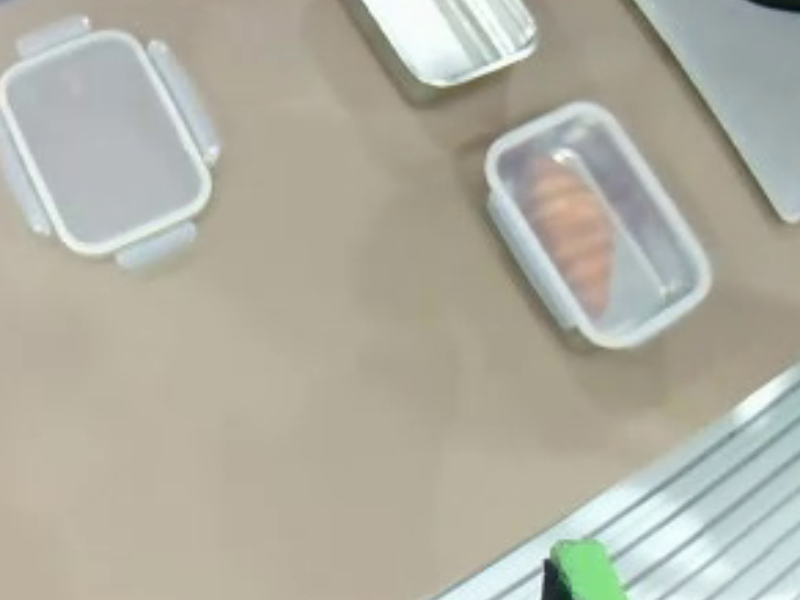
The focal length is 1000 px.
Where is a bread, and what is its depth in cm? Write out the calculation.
Position in the image: (573, 224)
Opposite edges: (532, 164), (610, 281)
Apparent size = √((610 − 532)² + (281 − 164)²) = 141 px
True size ≈ 11.9 cm
Distance from the camera = focal length × true size / apparent size = 1000 × 11.9 / 141 = 84.4 cm
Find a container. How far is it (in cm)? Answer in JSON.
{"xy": [443, 31], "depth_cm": 86.1}
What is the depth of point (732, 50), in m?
0.892
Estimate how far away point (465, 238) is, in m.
0.801
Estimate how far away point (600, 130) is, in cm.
78.4
